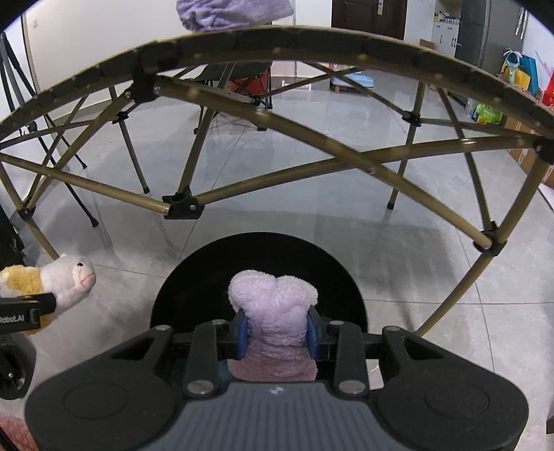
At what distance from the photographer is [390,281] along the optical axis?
22.69 inches

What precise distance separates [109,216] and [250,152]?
579 mm

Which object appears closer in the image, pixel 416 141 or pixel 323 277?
pixel 323 277

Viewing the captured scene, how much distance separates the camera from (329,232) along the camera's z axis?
67.6cm

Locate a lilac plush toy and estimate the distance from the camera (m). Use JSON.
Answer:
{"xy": [274, 312], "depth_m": 0.119}

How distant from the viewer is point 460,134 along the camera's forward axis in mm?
306

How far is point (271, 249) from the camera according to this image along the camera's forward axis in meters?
0.316

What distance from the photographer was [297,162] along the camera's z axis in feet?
2.942

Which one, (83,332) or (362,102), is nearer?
(83,332)

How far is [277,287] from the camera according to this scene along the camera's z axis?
0.426 feet

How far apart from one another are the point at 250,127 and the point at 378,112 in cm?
80.5

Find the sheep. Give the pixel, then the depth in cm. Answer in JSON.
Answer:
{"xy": [59, 281], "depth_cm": 17.5}

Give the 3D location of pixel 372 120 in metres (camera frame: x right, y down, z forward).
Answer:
(0.512, -0.709, 1.207)

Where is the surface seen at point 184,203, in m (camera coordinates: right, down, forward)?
(-0.106, -0.053, 0.276)

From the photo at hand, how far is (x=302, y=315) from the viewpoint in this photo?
0.120 metres

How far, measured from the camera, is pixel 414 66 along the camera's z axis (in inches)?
3.64

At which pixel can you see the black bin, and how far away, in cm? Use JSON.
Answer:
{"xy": [207, 274], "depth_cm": 31.5}

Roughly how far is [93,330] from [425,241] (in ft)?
2.992

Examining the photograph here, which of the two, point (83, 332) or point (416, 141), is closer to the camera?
point (83, 332)

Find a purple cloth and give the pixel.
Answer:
(235, 14)

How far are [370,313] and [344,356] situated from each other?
1.635 feet
